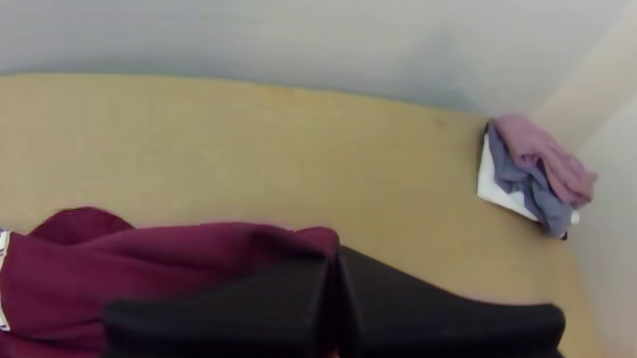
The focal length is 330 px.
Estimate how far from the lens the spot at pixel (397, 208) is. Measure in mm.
About 467 mm.
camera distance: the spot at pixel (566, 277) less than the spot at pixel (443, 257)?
no
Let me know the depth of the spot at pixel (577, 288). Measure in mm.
The spot at pixel (577, 288) sits about 536 mm away.
